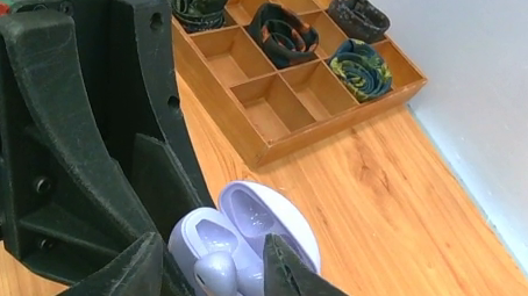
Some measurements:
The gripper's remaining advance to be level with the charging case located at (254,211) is 1.6 cm.
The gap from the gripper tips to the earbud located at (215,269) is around 0.8 cm.
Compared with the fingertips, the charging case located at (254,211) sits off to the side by 1.4 cm to the right.
